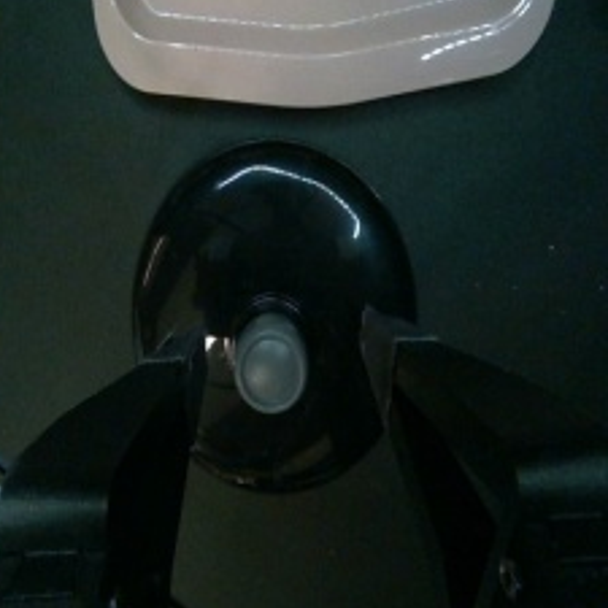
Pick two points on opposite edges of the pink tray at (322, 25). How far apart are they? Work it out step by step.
Physical span ≈ 15.7 cm
Opposite edges: (95, 25), (544, 25)
Span in the image = 544 - 95 = 449 px
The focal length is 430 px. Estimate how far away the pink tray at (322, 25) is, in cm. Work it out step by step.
Depth = focal length · physical span / span in the image = 430 · 15.7 / 449 = 15.0 cm
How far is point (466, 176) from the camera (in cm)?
16.7
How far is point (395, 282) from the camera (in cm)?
16.4
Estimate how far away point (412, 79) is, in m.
0.149
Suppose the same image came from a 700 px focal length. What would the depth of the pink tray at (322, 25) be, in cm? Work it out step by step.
Depth = focal length · physical span / span in the image = 700 · 15.7 / 449 = 24.5 cm
